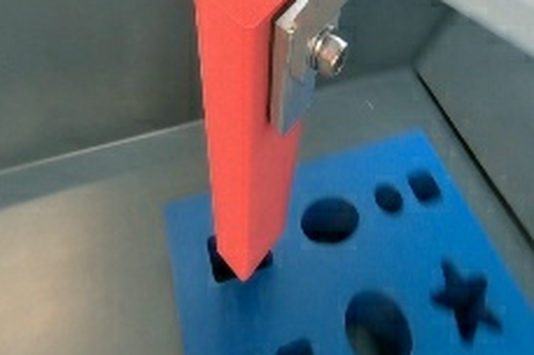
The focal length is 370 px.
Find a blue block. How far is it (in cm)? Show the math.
Location: (383, 318)
Edge pixels: (182, 330), (515, 288)
Size in pixels = sqrt((515 - 182)**2 + (330 - 288)**2) = 336 px
True size ~ 22.8 cm
Distance from the camera = focal length * true size / size in pixels = 370 * 22.8 / 336 = 25.1 cm
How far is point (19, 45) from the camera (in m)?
0.30
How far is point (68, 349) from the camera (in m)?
0.27
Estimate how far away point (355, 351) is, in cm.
26.9
